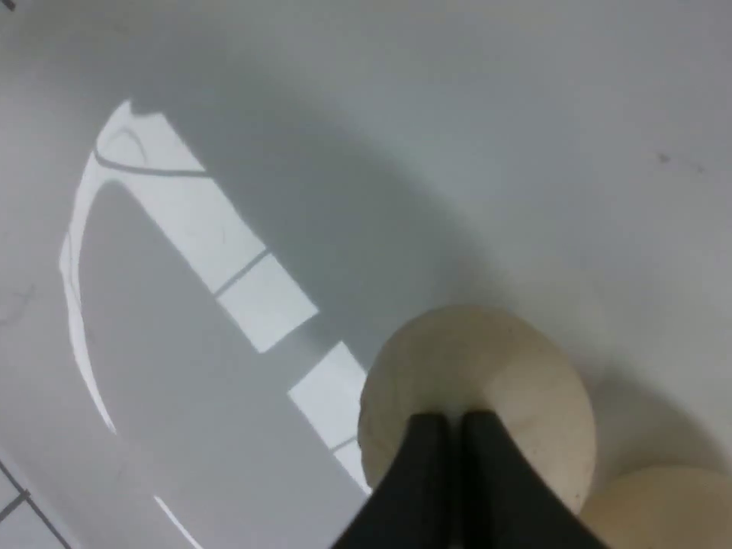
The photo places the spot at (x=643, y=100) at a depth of 141 millimetres.
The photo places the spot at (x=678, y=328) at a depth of 149 millimetres.
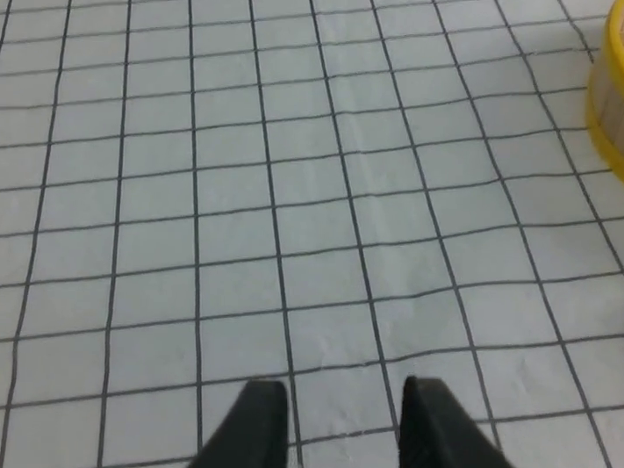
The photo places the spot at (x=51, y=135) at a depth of 533 millimetres.
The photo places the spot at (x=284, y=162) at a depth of 510 millimetres.
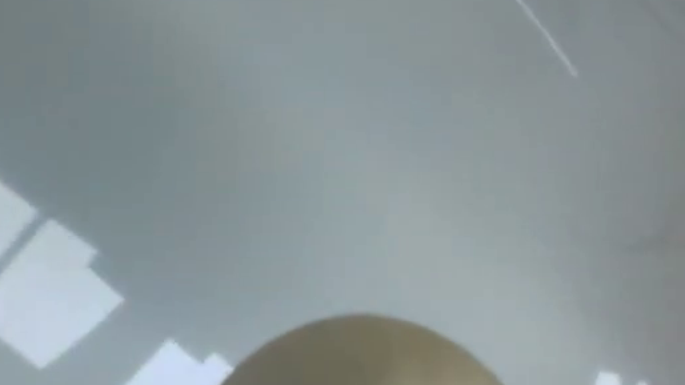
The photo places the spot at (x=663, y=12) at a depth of 158 millimetres.
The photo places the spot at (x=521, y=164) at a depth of 182 millimetres.
